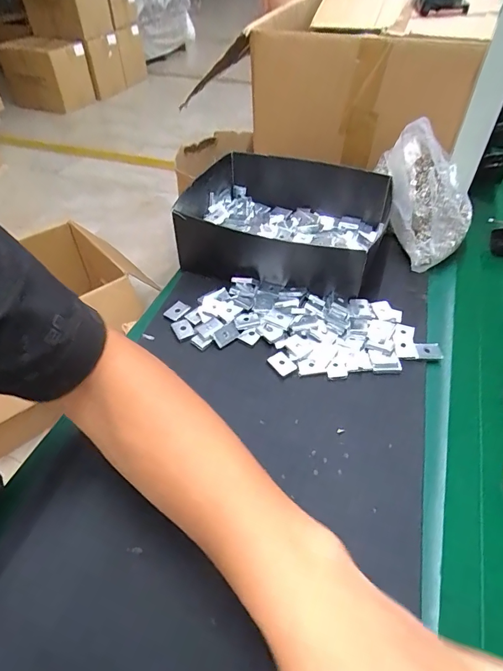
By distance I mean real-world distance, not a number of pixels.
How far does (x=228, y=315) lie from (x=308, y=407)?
0.140 metres

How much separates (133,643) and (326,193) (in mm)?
561

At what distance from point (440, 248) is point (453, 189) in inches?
4.77

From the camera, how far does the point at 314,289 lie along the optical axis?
0.476 metres

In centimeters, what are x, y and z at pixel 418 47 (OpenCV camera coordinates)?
(22.6, -38.9, 55.7)

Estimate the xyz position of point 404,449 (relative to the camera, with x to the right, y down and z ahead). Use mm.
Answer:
(133, 98, 358)

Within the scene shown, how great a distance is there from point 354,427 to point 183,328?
212mm

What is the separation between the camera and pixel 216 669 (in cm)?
25.9

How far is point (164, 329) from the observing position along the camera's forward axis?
1.541 ft

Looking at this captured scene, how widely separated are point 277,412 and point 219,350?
9.7 cm

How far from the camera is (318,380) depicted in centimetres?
41.7

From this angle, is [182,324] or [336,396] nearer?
[336,396]

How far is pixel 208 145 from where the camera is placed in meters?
1.371

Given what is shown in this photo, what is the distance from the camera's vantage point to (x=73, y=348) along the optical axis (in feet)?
0.871

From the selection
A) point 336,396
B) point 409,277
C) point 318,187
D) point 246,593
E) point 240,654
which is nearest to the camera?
point 246,593

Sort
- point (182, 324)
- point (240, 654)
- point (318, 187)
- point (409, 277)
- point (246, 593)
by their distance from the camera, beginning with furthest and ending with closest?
point (318, 187), point (409, 277), point (182, 324), point (240, 654), point (246, 593)

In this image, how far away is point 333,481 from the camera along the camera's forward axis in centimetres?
34.5

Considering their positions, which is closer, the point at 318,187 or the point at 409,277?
the point at 409,277

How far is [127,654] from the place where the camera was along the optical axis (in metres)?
0.268

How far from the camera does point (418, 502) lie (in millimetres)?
326

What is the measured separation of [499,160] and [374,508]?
2.304ft

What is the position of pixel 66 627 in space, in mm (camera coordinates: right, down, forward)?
(-124, 195, 277)
